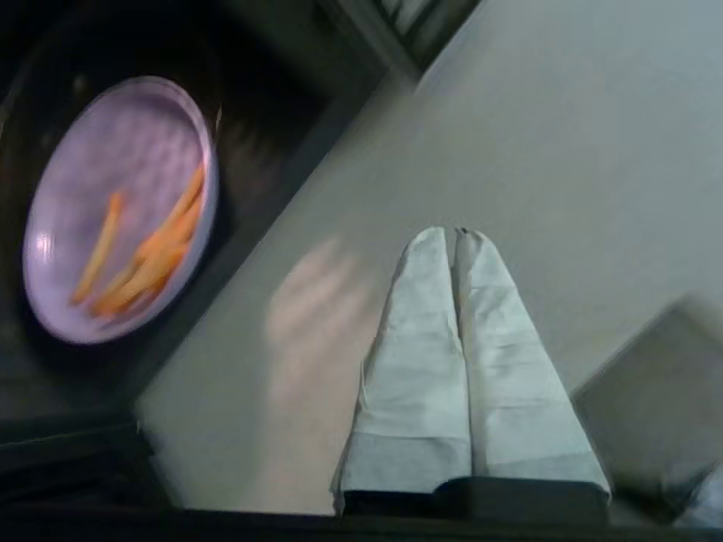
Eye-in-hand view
How far does the spot at pixel (405, 173) lie from the point of view of this shot?

Estimated at 319 mm.

How far does the spot at pixel (368, 245) lie from the point of view of this shot?

Estimated at 330 mm.

How far does the spot at pixel (537, 156) lie from the point of view of this shot?

Estimated at 279 mm.

How far does the spot at pixel (642, 42) lie from the point of view of this shot?

Estimated at 258 mm.

How far does the spot at pixel (570, 67) lie from the point of view of this shot?

Estimated at 272 mm.

How far does the spot at pixel (625, 129) lie from the point of view of this shot?

Estimated at 259 mm.

